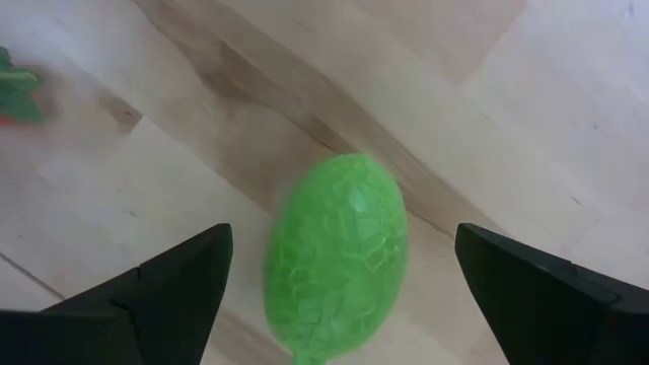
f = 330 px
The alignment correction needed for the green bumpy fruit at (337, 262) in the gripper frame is 0.007 m left and 0.001 m down.
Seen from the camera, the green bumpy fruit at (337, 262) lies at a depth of 0.099 m.
